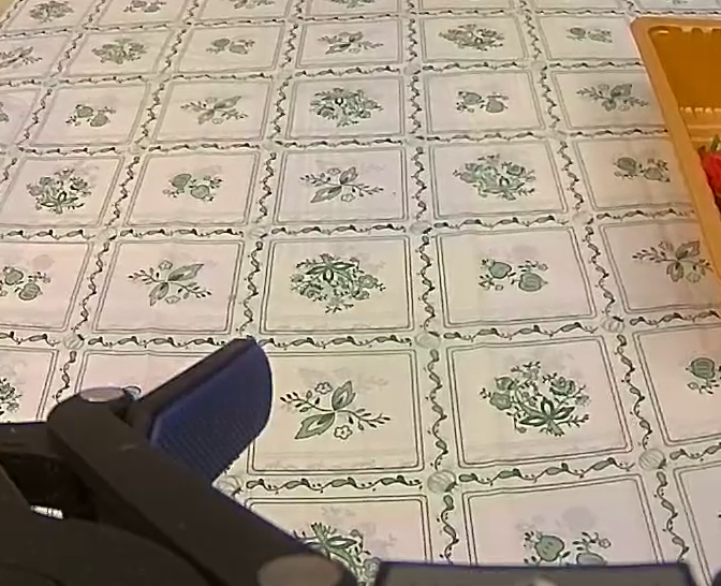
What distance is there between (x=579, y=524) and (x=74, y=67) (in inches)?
20.86

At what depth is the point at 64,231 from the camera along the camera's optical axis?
19.72 inches

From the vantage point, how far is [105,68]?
0.627 metres

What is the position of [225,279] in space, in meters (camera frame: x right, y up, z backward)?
(-0.079, 0.006, -0.465)

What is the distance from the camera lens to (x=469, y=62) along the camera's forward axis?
1.976 feet

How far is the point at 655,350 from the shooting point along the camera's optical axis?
40.4cm

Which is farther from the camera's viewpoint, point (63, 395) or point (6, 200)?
point (6, 200)

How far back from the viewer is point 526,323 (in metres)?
0.427

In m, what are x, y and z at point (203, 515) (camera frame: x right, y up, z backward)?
(-0.016, -0.022, -0.077)

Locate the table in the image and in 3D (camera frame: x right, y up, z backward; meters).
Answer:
[342,162], at (-0.013, 0.086, -0.532)

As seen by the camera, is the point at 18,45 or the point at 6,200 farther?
the point at 18,45

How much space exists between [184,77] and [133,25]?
0.114 metres

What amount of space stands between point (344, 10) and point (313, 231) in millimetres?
278

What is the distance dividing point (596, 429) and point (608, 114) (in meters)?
0.270

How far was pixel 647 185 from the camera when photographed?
1.622 feet

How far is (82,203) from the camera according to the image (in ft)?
1.698

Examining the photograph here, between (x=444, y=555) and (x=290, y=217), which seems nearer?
(x=444, y=555)

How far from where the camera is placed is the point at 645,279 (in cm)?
43.9
